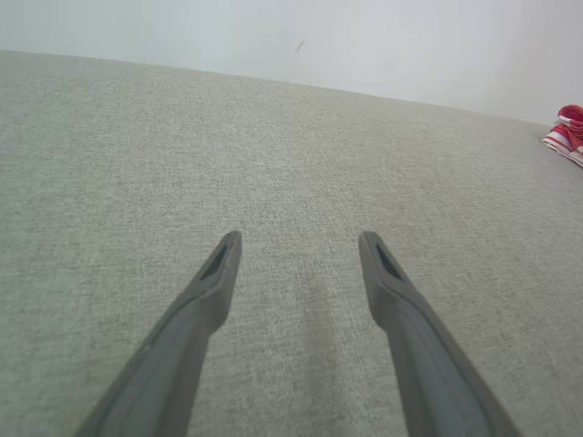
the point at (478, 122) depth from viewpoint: 361 millimeters.
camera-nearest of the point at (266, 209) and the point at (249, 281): The point at (249, 281).
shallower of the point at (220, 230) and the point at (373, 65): The point at (220, 230).
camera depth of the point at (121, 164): 150 millimeters.
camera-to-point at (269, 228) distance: 142 millimeters.
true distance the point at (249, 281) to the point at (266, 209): 42 millimeters.
